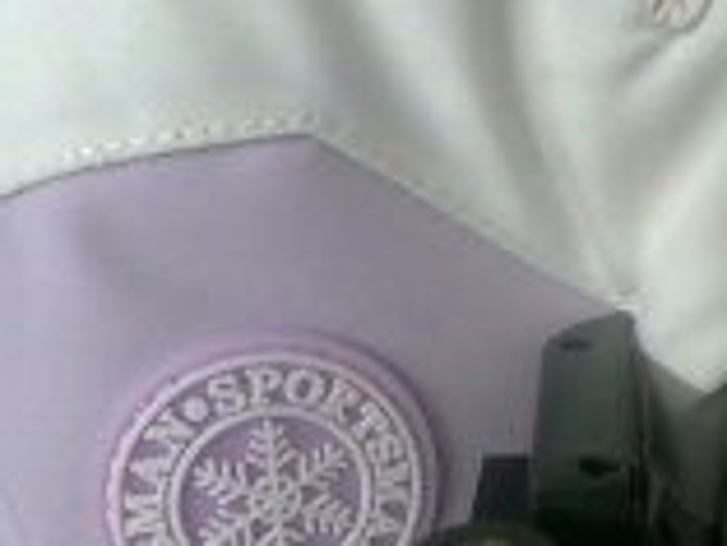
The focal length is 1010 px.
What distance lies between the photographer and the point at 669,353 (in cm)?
9.4

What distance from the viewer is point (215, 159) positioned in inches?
3.85

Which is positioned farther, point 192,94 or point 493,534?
point 192,94

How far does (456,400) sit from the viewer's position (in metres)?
0.098

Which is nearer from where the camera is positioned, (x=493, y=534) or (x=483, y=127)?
(x=493, y=534)

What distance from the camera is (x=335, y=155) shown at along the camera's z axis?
3.85 inches

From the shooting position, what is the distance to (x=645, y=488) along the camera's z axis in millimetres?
74

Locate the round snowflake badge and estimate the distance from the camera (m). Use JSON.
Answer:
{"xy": [266, 492], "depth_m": 0.097}

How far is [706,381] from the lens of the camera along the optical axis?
0.092 m

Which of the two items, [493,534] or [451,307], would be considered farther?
[451,307]

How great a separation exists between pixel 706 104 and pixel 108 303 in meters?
0.057

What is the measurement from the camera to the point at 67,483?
0.101 meters

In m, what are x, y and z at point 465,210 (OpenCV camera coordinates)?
(0.010, -0.006, 0.098)

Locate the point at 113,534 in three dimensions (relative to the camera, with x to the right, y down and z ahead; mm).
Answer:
(-23, 25, 99)

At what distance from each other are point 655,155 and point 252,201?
3.7cm

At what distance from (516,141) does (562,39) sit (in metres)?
0.010

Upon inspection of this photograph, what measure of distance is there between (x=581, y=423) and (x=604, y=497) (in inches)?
0.40

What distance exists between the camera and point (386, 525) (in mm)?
97
